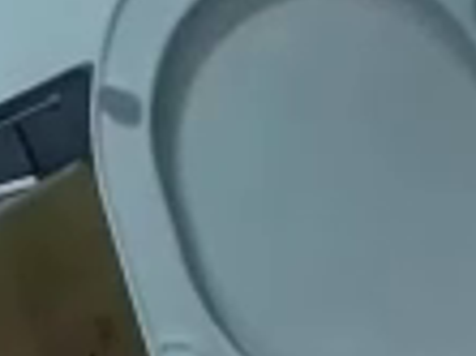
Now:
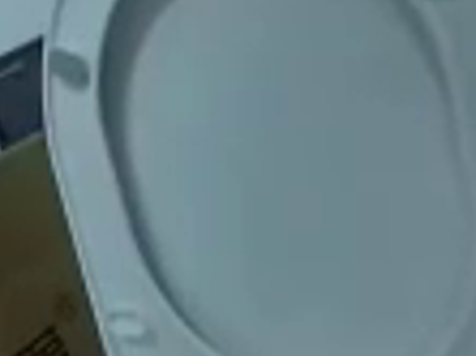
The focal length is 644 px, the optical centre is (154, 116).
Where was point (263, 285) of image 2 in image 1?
[320, 315]
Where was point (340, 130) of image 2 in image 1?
[398, 163]
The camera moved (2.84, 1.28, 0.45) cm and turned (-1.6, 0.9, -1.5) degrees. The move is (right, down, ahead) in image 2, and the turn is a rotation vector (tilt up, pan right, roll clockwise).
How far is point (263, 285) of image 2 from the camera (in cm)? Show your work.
Match in image 1: (320, 315)
Lens distortion: too large to triangulate
Depth by eye: about 40.6 cm
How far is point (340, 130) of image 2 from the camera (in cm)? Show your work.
Match in image 1: (398, 163)
Lens distortion: too large to triangulate
Depth by eye: about 35.3 cm
